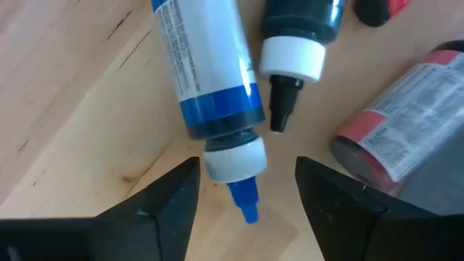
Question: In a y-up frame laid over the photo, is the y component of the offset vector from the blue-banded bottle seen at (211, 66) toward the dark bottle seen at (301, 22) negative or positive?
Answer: Positive

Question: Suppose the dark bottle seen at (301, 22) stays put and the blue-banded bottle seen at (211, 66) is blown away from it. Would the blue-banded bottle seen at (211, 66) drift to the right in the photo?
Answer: No

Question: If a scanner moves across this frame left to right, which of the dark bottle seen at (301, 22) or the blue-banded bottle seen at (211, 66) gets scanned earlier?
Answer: The blue-banded bottle

